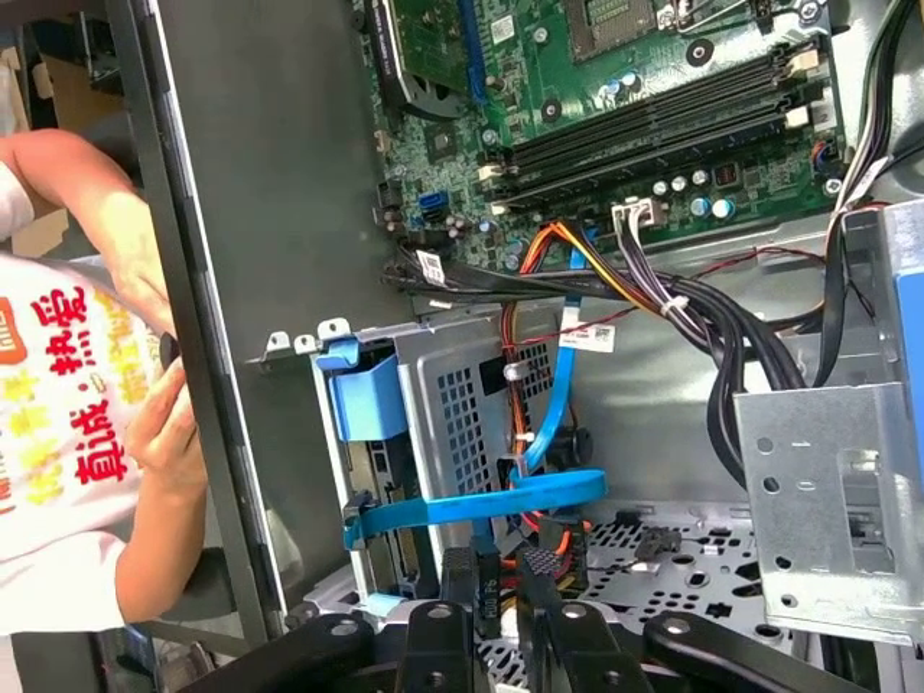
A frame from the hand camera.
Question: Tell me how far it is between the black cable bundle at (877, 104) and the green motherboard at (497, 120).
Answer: 176mm

